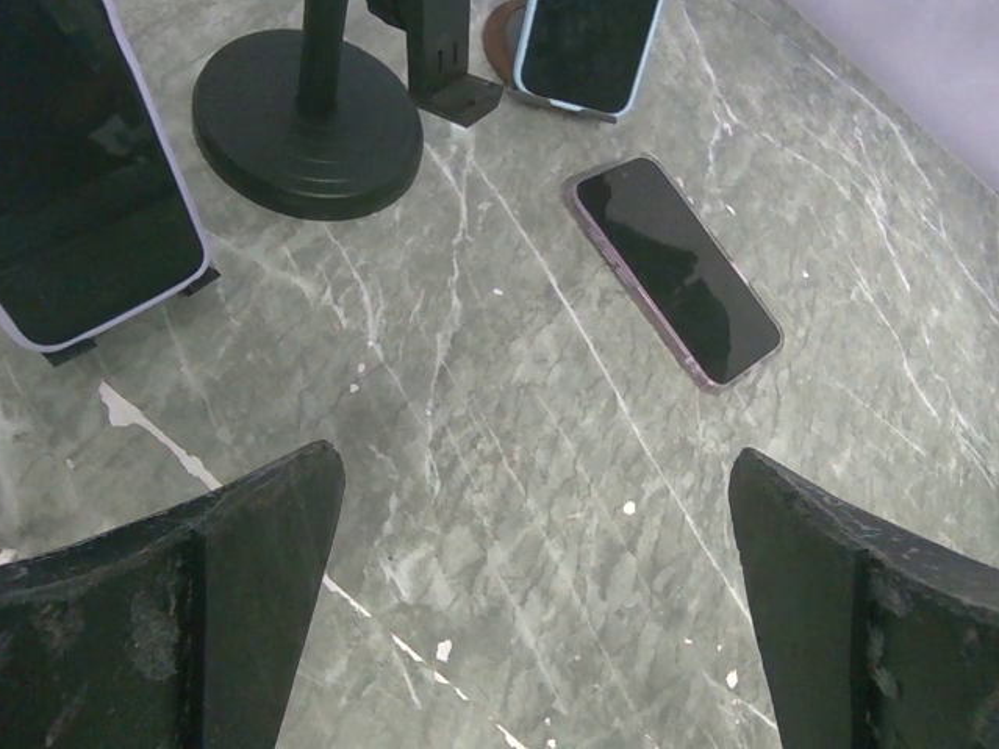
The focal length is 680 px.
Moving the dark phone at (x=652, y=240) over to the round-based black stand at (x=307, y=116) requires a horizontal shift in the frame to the left.
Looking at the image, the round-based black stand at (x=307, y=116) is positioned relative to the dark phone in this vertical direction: up.
